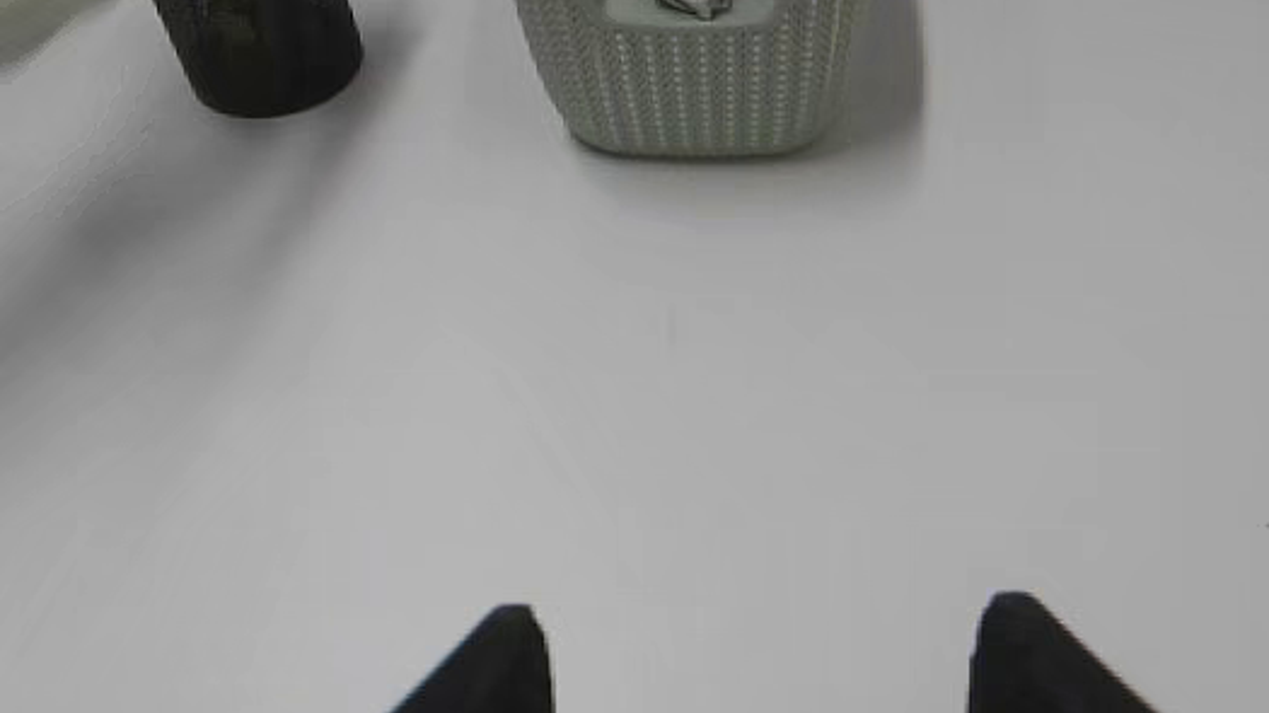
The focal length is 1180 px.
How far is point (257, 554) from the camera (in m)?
0.391
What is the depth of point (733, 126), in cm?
48.8
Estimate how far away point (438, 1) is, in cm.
57.8
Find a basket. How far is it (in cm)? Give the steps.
Position in the image: (641, 78)
Endpoints: (525, 33), (852, 33)
Size in the image = 852 - 525 = 327 px
True size ~ 12.8 cm
Depth = focal length * true size / size in the image = 1180 * 12.8 / 327 = 46.2 cm
